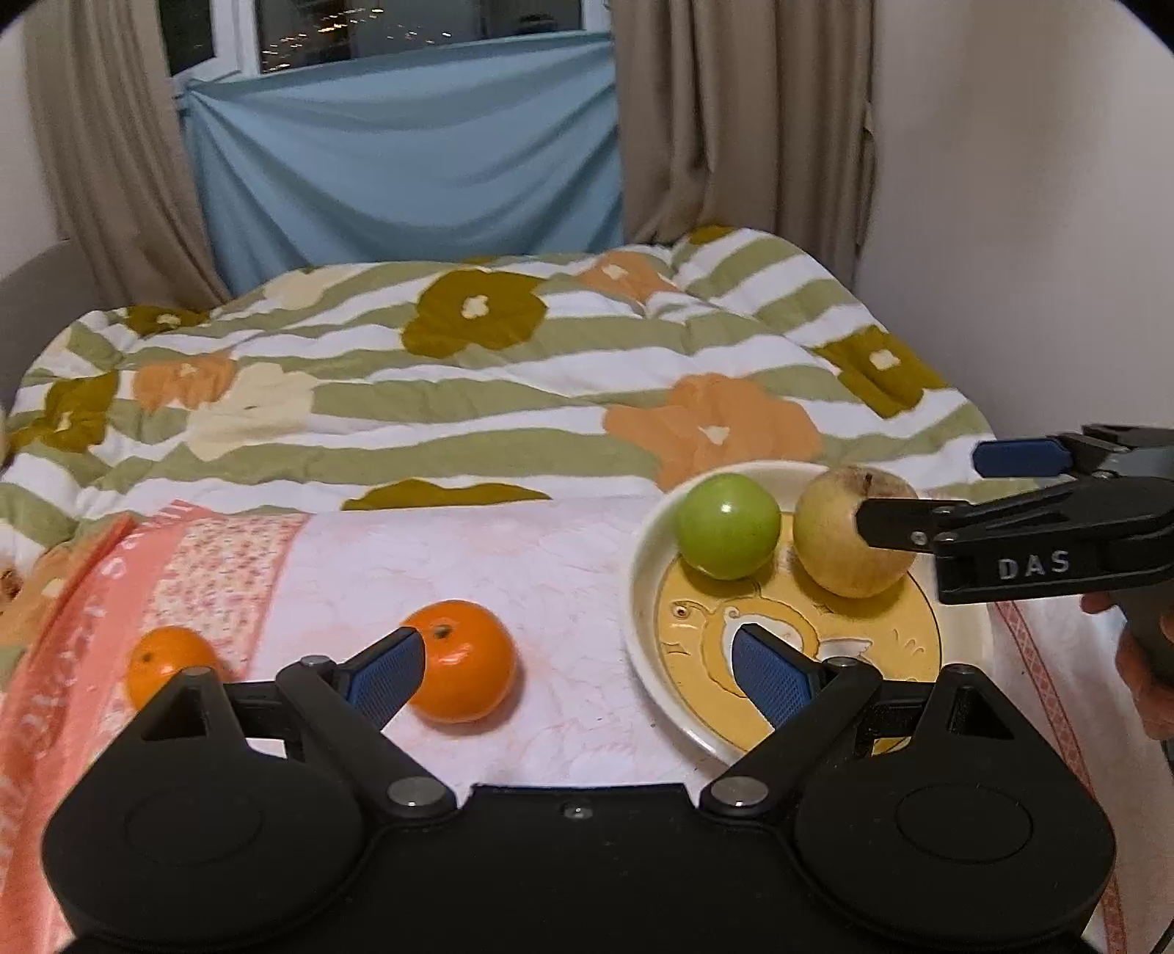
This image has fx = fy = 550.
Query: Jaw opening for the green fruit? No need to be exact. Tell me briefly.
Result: The breadth of the green fruit is about 5 cm.
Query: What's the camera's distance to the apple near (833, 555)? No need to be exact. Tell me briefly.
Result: The apple near (833, 555) appears at a camera distance of 25 cm.
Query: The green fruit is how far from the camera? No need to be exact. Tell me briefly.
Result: The green fruit is at a depth of 27 cm.
